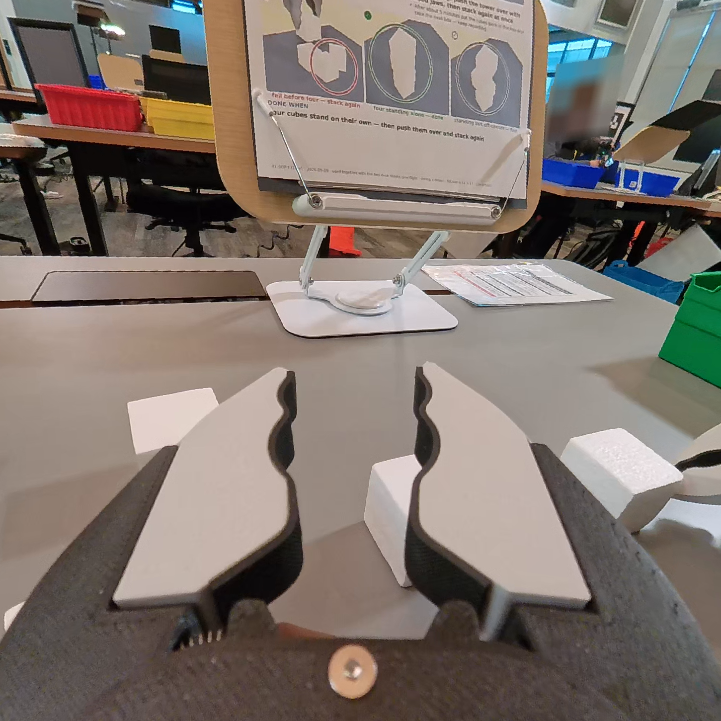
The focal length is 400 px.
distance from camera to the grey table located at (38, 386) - 317 mm
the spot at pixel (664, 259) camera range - 2983 mm
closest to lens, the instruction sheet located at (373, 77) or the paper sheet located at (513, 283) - the instruction sheet
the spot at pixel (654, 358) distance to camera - 506 mm
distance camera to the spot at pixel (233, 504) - 75 mm
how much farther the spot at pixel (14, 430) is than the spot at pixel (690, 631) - 218 mm
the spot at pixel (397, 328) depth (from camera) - 488 mm
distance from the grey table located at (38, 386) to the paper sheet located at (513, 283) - 667 mm
